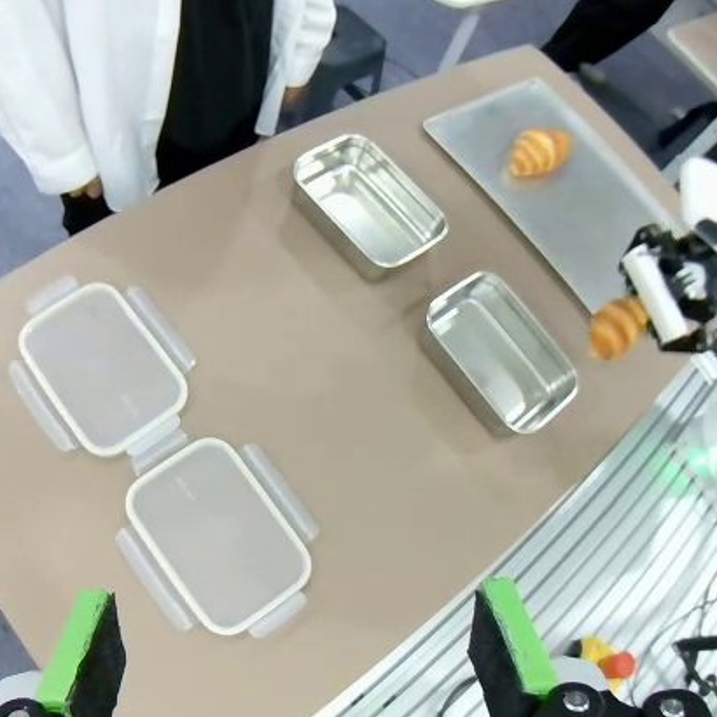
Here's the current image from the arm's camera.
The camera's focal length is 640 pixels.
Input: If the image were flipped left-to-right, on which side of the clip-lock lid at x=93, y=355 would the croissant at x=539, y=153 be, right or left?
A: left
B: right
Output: A
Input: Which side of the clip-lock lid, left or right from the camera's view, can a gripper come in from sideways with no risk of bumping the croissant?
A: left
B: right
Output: A
